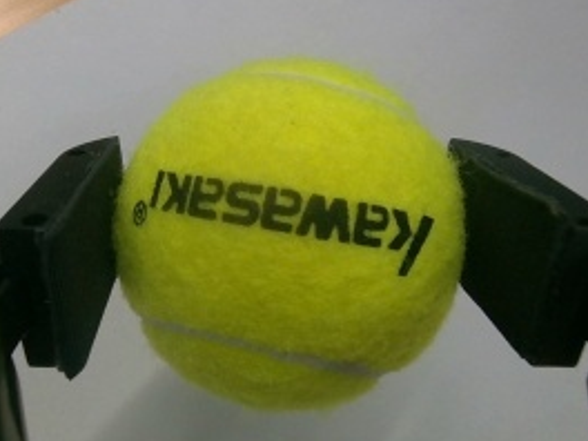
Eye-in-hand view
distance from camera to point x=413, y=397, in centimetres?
16.8 cm

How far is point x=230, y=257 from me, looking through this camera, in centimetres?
8.3 cm

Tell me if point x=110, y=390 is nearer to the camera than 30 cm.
yes

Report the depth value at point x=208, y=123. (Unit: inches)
3.4 in

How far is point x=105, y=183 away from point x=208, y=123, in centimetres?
2.7 cm

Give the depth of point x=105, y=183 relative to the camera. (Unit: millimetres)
96 mm

